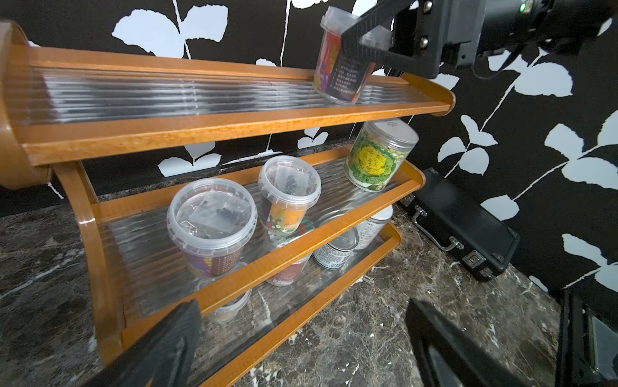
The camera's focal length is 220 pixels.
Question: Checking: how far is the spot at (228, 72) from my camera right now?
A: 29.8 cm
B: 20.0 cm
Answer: B

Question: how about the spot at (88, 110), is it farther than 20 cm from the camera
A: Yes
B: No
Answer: B

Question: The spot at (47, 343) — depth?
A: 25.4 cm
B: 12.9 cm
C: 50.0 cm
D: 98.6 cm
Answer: A

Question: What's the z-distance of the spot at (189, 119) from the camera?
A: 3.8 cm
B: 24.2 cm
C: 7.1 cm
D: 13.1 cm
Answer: D

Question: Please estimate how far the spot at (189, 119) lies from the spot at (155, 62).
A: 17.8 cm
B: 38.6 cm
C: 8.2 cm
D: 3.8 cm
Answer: C

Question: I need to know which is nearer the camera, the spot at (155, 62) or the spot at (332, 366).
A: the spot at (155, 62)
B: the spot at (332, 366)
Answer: A

